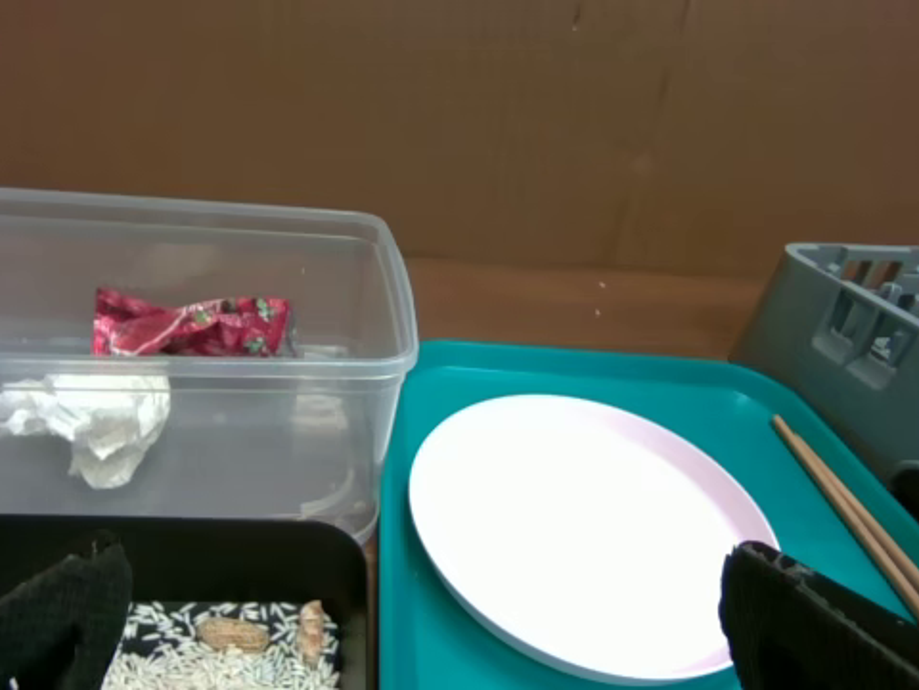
For the teal tray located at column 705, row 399, what's the left/right correction for the gripper? (Unit: inches) Roughly is fine. Return JSON. Count right as positive.
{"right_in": 8}
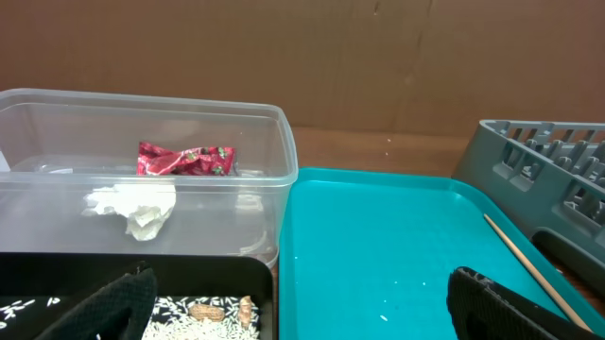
For the teal tray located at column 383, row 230, what's the left/right correction for the gripper? (Unit: inches) Roughly is fine. Return JSON. Positive means right.
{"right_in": 4}
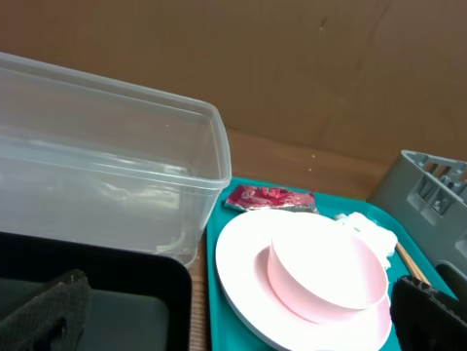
For the pinkish bowl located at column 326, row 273, what's the left/right correction for the gripper? (Unit: inches) Roughly is fine. Return JSON. Use signs: + is right.
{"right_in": 4}
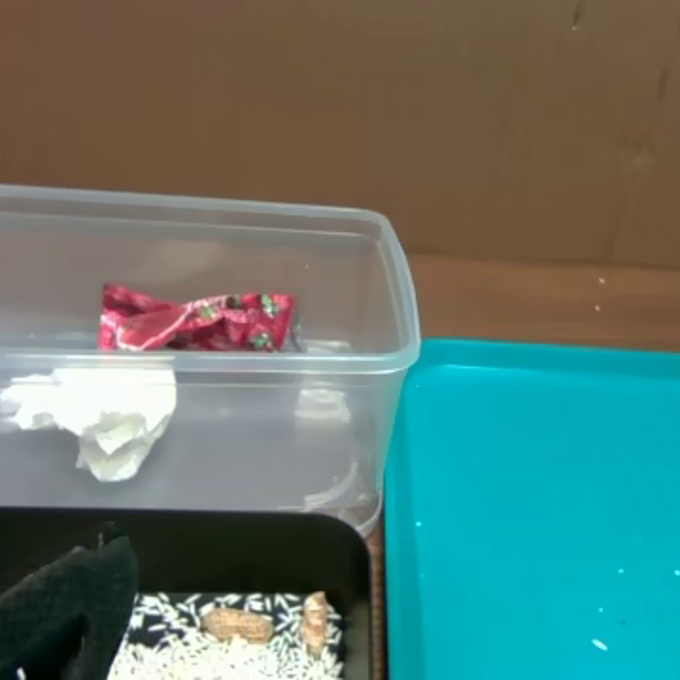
For the teal tray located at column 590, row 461, what's the left/right correction for the gripper? (Unit: inches) Roughly is fine. Return JSON. Positive means right.
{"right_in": 4}
